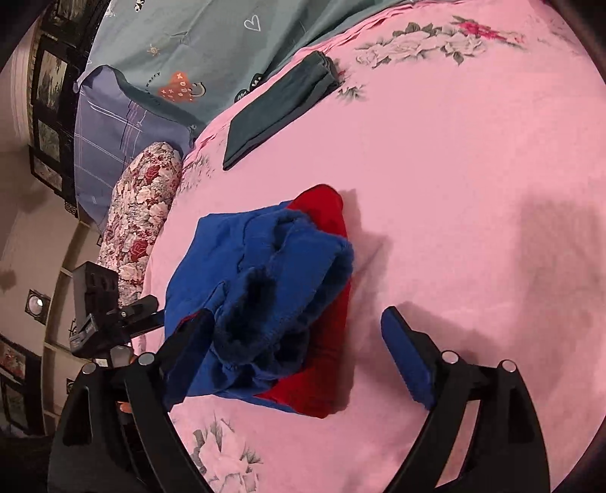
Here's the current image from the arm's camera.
1. Tell me whether the surface at (169, 360) is closer to the camera than the surface at (160, 177). Write 1 for yes and 0 for no.
1
2. Please tell me the depth of the surface at (283, 113) as seen from the camera. I need it in cm. Use a full sentence.
The distance between the lens and the surface at (283, 113) is 32.5 cm.
3. please estimate depth for the surface at (464, 309)
I need it in cm. Use a full sentence.
Looking through the camera, the surface at (464, 309) is about 9.5 cm away.
4. Which has the lower depth value, the surface at (311, 164) or the surface at (151, 94)? Use a full sentence.
Of the surface at (311, 164) and the surface at (151, 94), the one in front from the camera's view is the surface at (311, 164).
5. What's the distance to the surface at (340, 268) from the camera position, in cm? Use a full sentence.
The distance from the camera to the surface at (340, 268) is 12.7 cm.
